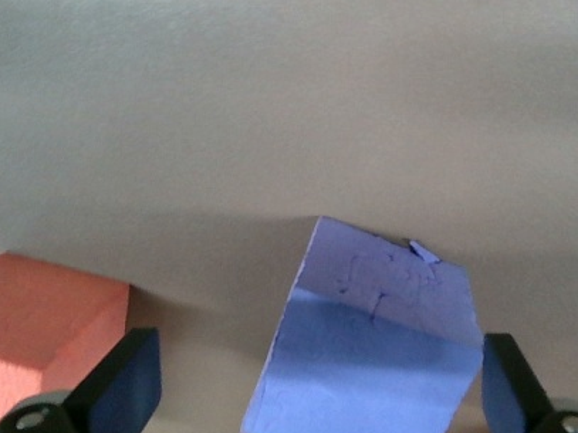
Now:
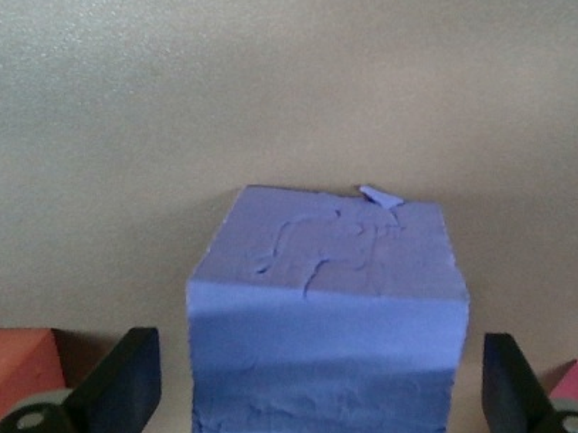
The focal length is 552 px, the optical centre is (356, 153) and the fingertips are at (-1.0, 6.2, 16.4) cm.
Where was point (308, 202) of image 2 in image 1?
[370, 242]
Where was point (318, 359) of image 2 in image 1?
[366, 365]
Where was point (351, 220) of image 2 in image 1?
[401, 266]
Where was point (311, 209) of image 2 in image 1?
[372, 249]
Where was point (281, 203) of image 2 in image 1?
[350, 238]
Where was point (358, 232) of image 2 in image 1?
[407, 277]
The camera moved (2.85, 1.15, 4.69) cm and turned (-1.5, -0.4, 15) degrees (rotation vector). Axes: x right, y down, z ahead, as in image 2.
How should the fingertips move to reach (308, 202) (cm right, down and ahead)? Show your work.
Same point in image 1: (370, 242)
Lens distortion: small
Corrected for the turn = (370, 242) rotated by (1.5, 0.4, -15) degrees = (394, 220)
Shift in x = 394 - 308 = 86 px
Pixels from centre = 394 - 356 = 38 px
Depth = (focal length * move right - pixels from centre * move ahead) / shift = (552 * 2.85 - 38 * 4.69) / 86 = (1573.2 - 178.22) / 86 = 1394.98 / 86 = 16.2 cm
Right of the camera = (x - centre x) * depth / focal length = (308 - 356) * 16.2 / 552 = -1.4 cm
Down from the camera = (y - centre y) * depth / focal length = (202 - 153) * 16.2 / 552 = 1.4 cm
Offset = (right, down, depth) - fingertips = (-1.4, 1.4, 16.2) - (-1.0, 6.2, 16.4) = (-0.4, -4.8, -0.2) cm
Between the fingers? no
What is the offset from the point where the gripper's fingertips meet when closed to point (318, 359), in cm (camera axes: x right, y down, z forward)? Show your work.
Same point in image 1: (366, 365)
Lens distortion: small
Corrected for the turn = (366, 365) rotated by (1.5, 0.4, -15) degrees = (422, 339)
Shift in x = 422 - 318 = 104 px
Pixels from centre = 422 - 356 = 66 px
Depth = (focal length * move right - pixels from centre * move ahead) / shift = (552 * 2.85 - 66 * 4.69) / 104 = (1573.2 - 309.54) / 104 = 1263.66 / 104 = 12.2 cm
Right of the camera = (x - centre x) * depth / focal length = (318 - 356) * 12.2 / 552 = -0.8 cm
Down from the camera = (y - centre y) * depth / focal length = (359 - 153) * 12.2 / 552 = 4.6 cm
Offset = (right, down, depth) - fingertips = (-0.8, 4.6, 12.2) - (-1.0, 6.2, 16.4) = (0.2, -1.6, -4.2) cm
Between the fingers? no
